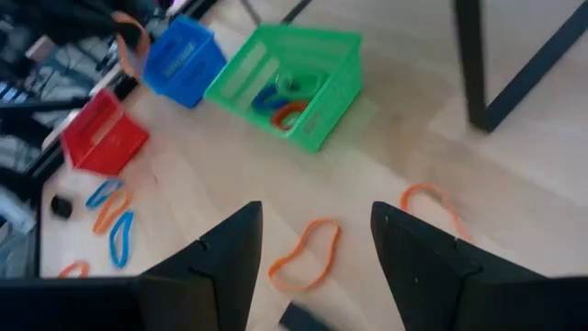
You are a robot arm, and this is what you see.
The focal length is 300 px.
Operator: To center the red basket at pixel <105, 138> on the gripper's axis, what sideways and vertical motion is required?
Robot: To line the gripper up with the red basket at pixel <105, 138> in its own frame, it should move 28.1 centimetres to the left and 5.9 centimetres down.
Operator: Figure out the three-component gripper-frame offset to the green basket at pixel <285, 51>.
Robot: 2.1 centimetres to the left, 5.7 centimetres up and 28.4 centimetres forward to reach the green basket at pixel <285, 51>.
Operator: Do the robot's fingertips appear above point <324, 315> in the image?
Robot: Yes.
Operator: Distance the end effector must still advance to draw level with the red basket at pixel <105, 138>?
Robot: 31.4 centimetres along the approach axis.
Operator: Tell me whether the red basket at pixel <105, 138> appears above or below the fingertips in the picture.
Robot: In the picture, the red basket at pixel <105, 138> is above the fingertips.
